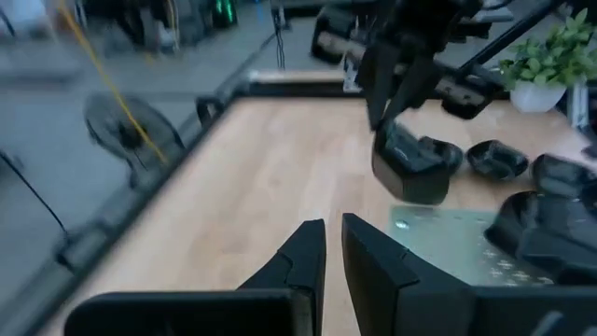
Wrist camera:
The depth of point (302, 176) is 53 centimetres.
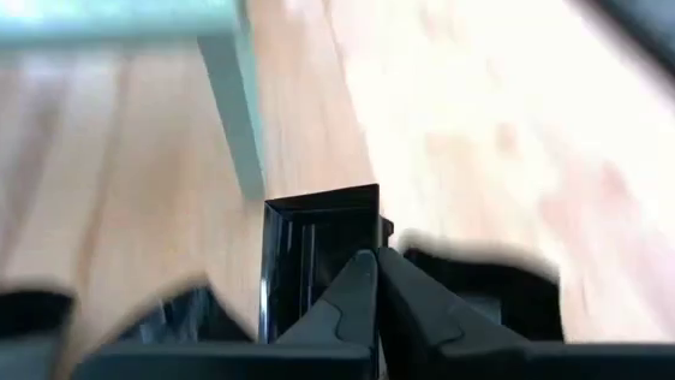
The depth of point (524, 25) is 42 centimetres.
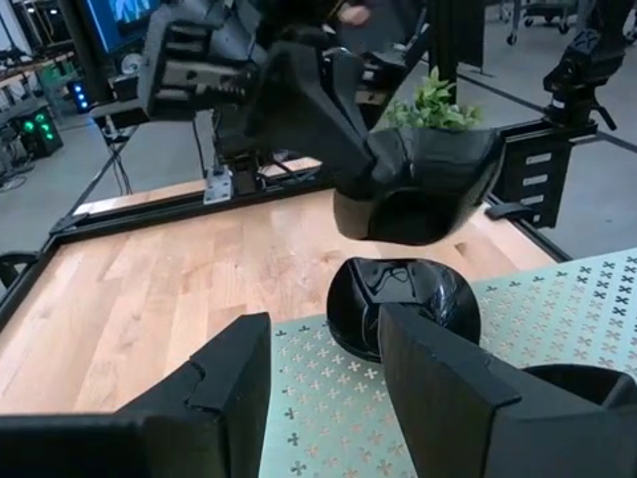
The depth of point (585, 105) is 81 centimetres.
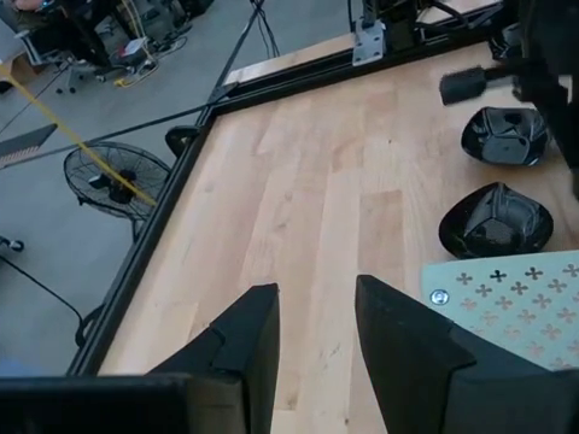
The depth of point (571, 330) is 18 centimetres.
